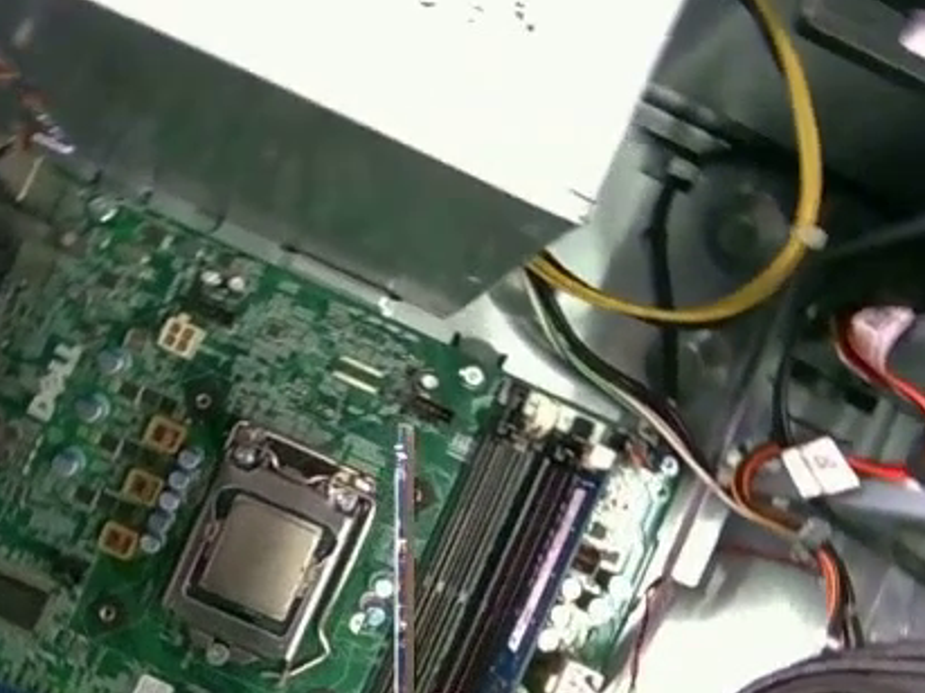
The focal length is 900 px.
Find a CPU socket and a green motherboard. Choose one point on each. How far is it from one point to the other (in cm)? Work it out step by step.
CPU socket: pixel (284, 518), depth ≈ 28.6 cm
Green motherboard: pixel (181, 408), depth ≈ 29.1 cm
Difference across the image ≈ 4.9 cm
Depth difference = 29.1 − 28.6 = 0.5 cm
Distance = √(difference across the image² + depth difference²) = √(4.9² + 0.5²) = 4.9 cm
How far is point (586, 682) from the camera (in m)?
0.269
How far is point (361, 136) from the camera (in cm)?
15.9
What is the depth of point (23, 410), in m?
0.288
